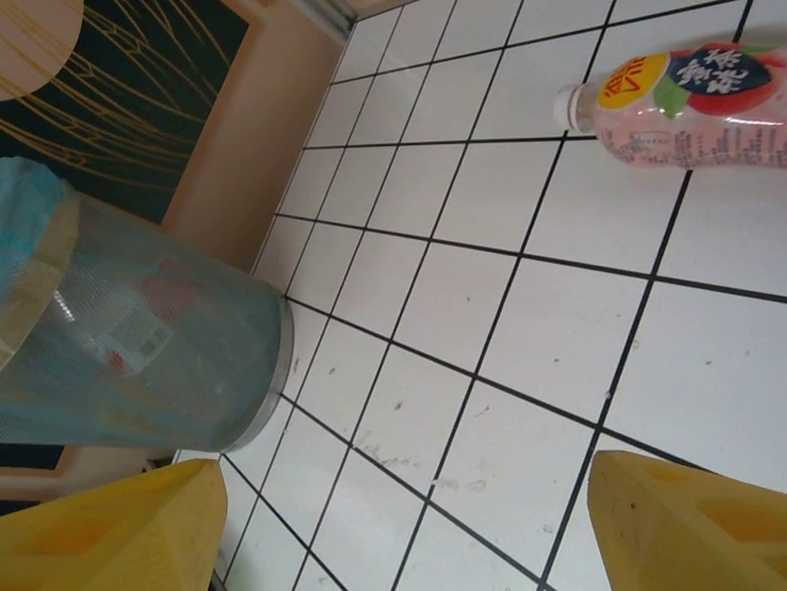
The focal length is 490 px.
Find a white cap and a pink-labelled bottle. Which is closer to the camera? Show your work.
White cap: at (567, 99), depth ≈ 32.8 cm
Pink-labelled bottle: at (706, 105), depth ≈ 25.3 cm
Depths: 25.3 < 32.8
Closer: pink-labelled bottle
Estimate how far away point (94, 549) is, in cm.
6.0
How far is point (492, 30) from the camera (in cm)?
48.2
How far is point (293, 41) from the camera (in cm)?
72.0
